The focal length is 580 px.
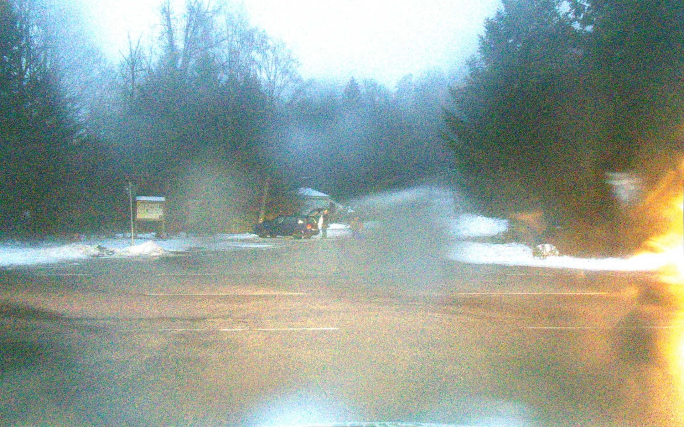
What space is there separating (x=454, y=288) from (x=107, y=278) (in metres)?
7.85

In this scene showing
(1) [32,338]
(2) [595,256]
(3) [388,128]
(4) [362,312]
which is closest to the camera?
(1) [32,338]

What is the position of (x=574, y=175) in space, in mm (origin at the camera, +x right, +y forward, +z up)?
(12642, 32096, 1856)

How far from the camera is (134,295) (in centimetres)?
1048

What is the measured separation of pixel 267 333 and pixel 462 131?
32034 millimetres

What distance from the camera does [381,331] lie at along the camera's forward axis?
7.63 metres

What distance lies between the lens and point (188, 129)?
32753mm

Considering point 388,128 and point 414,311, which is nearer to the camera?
point 414,311

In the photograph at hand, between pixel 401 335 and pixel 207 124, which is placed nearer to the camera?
pixel 401 335

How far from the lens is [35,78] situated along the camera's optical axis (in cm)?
2121

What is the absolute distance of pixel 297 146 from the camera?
42236mm

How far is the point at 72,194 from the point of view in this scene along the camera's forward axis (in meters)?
26.2

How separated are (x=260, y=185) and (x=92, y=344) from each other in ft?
119

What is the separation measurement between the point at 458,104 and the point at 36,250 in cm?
2642

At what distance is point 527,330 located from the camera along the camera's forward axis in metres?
7.62

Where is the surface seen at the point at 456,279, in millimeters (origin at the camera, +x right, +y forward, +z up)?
(2593, 13668, -1572)

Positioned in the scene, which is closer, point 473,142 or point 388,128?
point 473,142

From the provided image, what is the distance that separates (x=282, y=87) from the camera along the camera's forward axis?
39939 mm

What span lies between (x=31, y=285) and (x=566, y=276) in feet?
40.6

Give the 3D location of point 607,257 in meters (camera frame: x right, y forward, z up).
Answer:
(9.71, 21.44, -1.67)

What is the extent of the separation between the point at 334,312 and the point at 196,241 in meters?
24.2

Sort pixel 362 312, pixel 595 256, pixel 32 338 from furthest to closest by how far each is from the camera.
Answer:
pixel 595 256, pixel 362 312, pixel 32 338

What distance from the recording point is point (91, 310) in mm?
9067
